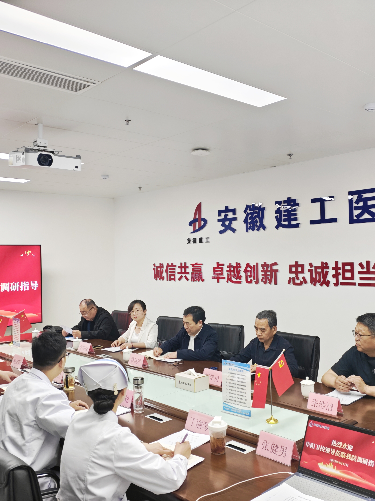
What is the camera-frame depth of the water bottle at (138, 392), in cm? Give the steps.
Edges: (138, 376), (138, 414)
Physical size across the view ~ 23.8 cm
Size in the image = 414 - 376 = 38 px
Focal length ~ 460 px
Depth = focal length * physical size / size in the image = 460 * 23.8 / 38 = 288.1 cm
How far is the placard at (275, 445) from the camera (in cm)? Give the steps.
Edges: (258, 442), (299, 456)
Physical size across the view ~ 20.6 cm
Size in the image = sqrt((299 - 258)**2 + (456 - 442)**2) = 43 px
Depth = focal length * physical size / size in the image = 460 * 20.6 / 43 = 220.4 cm
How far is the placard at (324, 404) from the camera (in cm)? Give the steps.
Edges: (307, 404), (343, 411)
Physical size across the view ~ 22.0 cm
Size in the image = sqrt((343 - 307)**2 + (411 - 404)**2) = 37 px
Depth = focal length * physical size / size in the image = 460 * 22.0 / 37 = 273.5 cm
